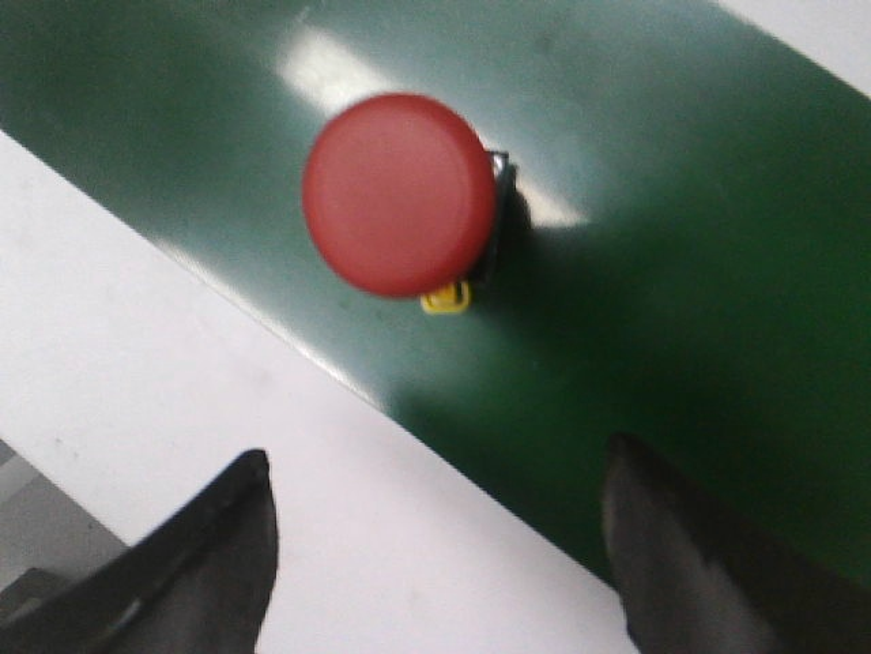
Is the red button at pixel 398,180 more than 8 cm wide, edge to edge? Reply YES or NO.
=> NO
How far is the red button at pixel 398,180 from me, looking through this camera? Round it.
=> about 11 cm
